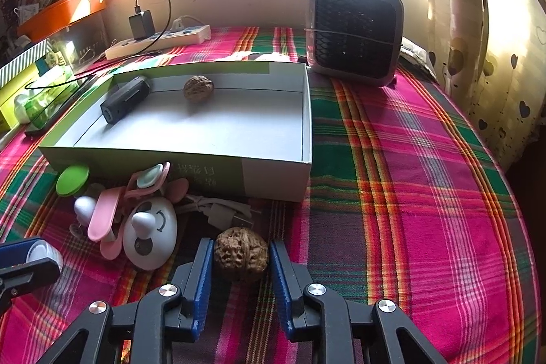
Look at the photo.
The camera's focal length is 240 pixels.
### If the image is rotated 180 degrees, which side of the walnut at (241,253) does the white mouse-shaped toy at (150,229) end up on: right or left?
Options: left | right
right

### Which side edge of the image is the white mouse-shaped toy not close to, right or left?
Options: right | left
right

